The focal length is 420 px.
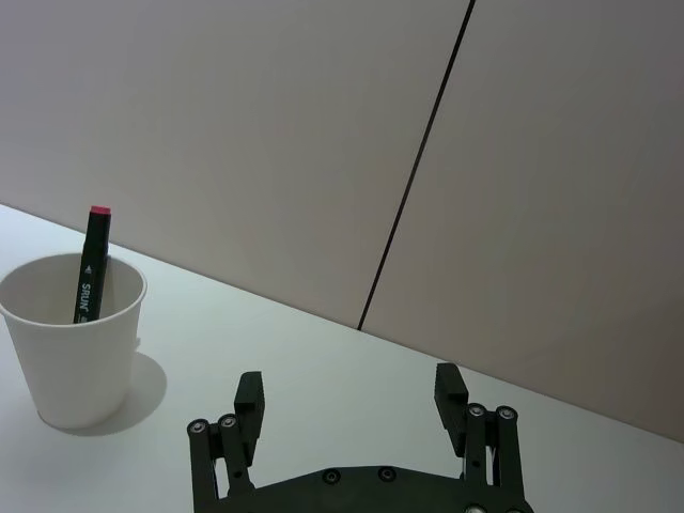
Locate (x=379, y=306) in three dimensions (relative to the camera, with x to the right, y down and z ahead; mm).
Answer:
(48, 66, 559)

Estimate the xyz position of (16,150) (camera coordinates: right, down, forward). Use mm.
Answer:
(-443, -144, 563)

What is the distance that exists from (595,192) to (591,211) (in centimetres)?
2.0

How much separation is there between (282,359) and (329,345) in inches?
2.66

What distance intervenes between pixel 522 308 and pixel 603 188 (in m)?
0.17

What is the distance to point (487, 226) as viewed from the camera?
0.48 metres

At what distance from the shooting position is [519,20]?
0.40 m

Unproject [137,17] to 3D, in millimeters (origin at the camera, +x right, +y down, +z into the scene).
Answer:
(-229, -266, 461)

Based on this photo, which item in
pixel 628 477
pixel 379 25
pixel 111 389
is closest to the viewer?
pixel 111 389

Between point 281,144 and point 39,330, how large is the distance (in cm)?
30.9

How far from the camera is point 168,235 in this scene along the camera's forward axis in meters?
0.58

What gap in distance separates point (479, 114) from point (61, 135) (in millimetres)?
520

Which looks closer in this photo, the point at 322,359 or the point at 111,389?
the point at 111,389

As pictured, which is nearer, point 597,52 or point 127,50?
point 597,52

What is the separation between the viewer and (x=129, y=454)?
1.132ft

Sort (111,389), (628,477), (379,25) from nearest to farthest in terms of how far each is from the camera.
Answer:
(111,389) → (379,25) → (628,477)

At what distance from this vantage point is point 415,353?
0.57 m

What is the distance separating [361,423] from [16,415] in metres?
0.31

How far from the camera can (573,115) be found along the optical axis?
0.42m

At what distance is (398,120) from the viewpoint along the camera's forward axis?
17.95 inches

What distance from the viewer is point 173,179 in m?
0.54

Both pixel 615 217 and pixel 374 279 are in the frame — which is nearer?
pixel 615 217

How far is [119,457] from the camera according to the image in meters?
0.34
